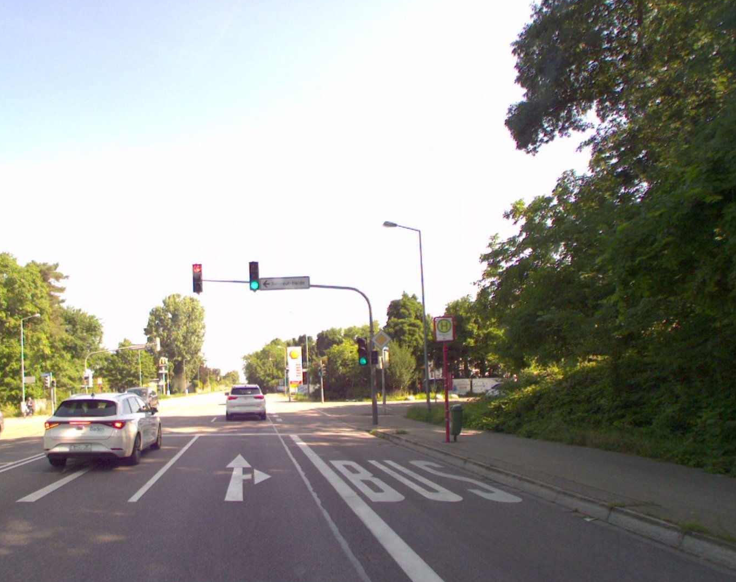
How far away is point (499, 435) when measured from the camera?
15077 mm

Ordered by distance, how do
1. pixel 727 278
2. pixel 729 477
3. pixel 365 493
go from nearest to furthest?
1. pixel 365 493
2. pixel 727 278
3. pixel 729 477

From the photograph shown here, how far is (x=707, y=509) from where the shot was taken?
6.41 meters

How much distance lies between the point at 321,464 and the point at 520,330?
18.0m

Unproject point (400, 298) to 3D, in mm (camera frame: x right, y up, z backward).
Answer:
(2725, -899, -57276)

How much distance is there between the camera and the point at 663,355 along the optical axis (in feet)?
36.6

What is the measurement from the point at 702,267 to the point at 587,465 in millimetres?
3328

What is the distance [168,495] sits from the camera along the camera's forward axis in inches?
261

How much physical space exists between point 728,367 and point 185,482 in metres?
10.3

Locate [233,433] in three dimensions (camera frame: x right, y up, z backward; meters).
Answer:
(-4.28, -4.43, -16.00)

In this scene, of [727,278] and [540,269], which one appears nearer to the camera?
[727,278]

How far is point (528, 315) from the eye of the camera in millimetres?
26521

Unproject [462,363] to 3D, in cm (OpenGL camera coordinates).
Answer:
(793, -660, -5038)

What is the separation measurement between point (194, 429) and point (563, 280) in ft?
57.4

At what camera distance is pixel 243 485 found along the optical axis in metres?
7.56

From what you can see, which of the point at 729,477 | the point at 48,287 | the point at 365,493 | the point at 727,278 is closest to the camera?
the point at 365,493

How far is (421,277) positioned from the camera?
24728mm

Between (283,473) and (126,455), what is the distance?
3114mm

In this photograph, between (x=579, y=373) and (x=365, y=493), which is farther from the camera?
(x=579, y=373)

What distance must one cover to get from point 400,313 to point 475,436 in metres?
39.5

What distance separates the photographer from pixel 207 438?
563 inches

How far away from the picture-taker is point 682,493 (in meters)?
7.24

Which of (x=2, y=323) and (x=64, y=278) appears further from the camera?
(x=64, y=278)
